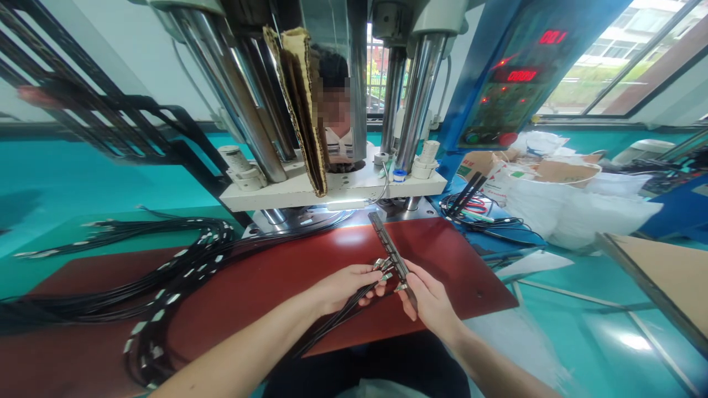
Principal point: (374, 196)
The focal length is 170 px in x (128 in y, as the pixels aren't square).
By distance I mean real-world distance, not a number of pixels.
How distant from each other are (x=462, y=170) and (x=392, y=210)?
1332 mm

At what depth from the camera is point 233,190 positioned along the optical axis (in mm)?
329

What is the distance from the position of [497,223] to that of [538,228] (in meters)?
1.325

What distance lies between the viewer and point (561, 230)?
4.356 feet

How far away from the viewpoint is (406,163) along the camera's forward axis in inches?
15.31

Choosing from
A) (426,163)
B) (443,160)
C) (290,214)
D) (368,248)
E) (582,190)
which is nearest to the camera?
(426,163)

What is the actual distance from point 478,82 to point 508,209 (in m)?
1.442

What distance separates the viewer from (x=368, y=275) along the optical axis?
0.260 meters

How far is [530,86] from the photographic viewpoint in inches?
13.53

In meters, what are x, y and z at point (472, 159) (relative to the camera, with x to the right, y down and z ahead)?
(0.826, -0.407, 1.455)

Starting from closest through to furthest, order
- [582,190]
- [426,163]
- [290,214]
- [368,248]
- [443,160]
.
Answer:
[426,163] → [368,248] → [290,214] → [443,160] → [582,190]

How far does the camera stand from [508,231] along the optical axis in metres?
0.428

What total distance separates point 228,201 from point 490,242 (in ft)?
1.851

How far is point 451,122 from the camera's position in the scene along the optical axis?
41.7 cm

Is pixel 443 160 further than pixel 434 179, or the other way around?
pixel 443 160

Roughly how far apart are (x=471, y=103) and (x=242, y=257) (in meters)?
0.638

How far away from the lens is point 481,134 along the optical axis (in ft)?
1.369

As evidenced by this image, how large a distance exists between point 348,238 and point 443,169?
1.276ft

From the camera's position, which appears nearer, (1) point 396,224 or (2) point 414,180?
(2) point 414,180

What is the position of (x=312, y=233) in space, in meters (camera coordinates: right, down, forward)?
(-0.145, 0.116, 0.408)

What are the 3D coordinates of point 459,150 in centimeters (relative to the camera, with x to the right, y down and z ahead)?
(22.7, -16.1, 45.7)

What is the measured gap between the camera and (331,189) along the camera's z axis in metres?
0.348

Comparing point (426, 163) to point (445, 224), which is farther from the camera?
point (445, 224)
